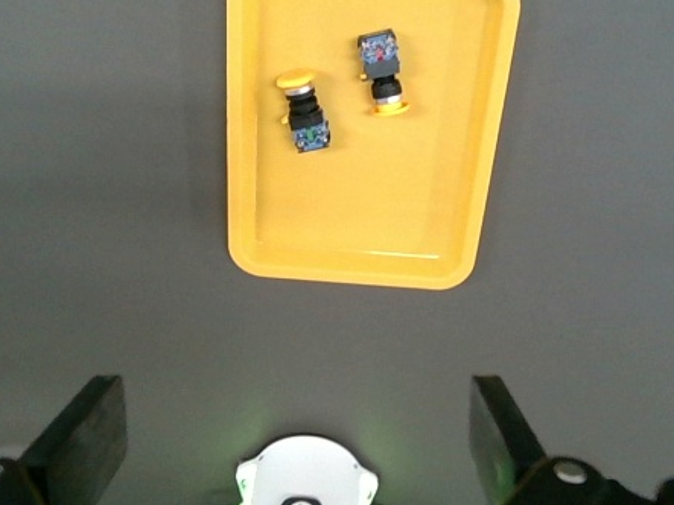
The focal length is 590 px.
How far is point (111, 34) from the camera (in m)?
0.58
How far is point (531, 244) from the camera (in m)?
0.65
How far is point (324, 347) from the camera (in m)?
0.71
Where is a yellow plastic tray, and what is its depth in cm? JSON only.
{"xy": [379, 209], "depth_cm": 64.0}
